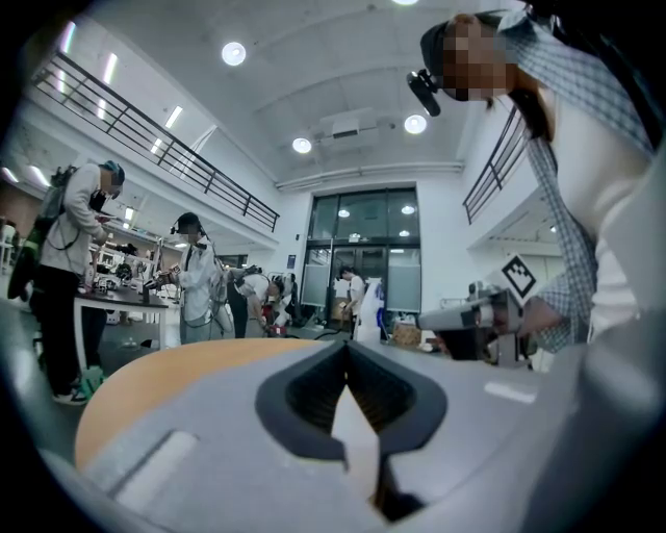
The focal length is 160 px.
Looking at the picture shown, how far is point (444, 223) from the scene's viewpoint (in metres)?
2.807

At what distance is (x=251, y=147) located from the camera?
272.8 cm

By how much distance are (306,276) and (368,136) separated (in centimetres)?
341.4

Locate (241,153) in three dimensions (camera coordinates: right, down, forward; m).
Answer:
(-2.097, -2.496, 2.723)

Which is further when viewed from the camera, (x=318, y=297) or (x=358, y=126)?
(x=318, y=297)

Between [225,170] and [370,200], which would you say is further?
[370,200]

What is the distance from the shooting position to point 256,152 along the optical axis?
2.892 m

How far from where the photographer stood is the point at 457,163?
262.0 centimetres

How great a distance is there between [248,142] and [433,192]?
4.214 meters

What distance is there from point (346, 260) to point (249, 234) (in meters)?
2.208

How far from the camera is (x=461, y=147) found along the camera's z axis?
2286 mm

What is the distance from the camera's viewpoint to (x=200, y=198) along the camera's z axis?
78.91 inches

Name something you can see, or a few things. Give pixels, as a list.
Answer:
- bottle [366,309]
- workbench [126,299]

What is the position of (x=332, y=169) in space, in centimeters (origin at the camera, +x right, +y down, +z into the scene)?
(-10.1, -239.7, 351.7)

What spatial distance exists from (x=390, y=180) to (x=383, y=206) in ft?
2.098

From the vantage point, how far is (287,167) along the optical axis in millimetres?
3764

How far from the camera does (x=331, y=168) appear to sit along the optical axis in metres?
3.531
